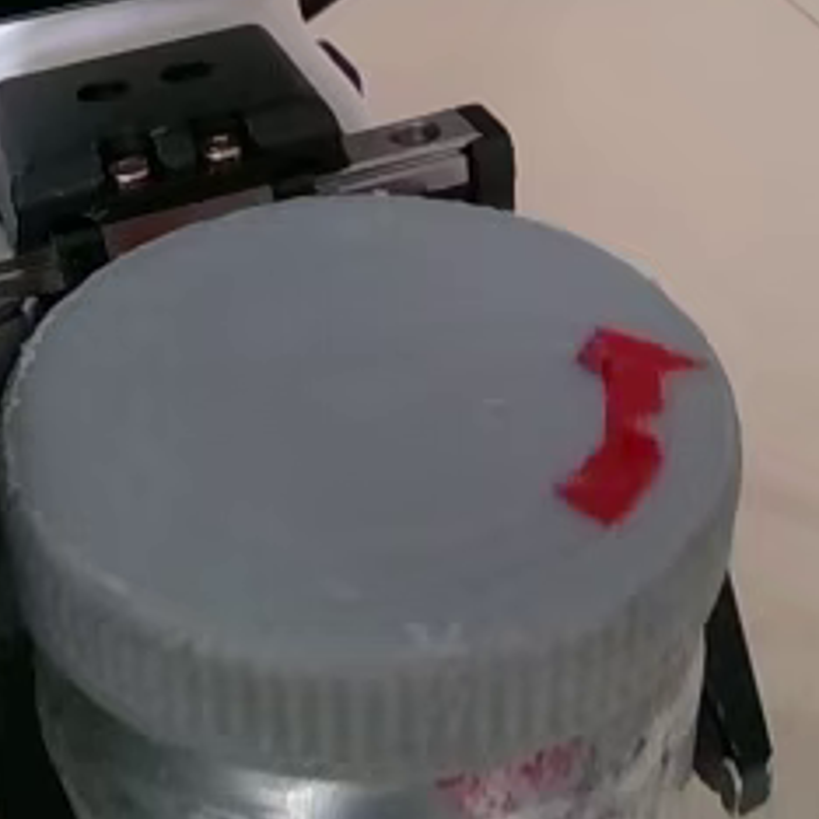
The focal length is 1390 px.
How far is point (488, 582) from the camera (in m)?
0.074
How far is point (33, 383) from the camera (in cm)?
9.0
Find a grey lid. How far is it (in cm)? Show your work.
Position in the image: (358, 481)
Edge pixels: (1, 486), (736, 486)
Size in pixels = 736 − 1 = 735 px
True size ≈ 4.3 cm
Depth = focal length × true size ÷ size in pixels = 1390 × 4.3 ÷ 735 = 8.1 cm
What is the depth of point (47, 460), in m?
0.083
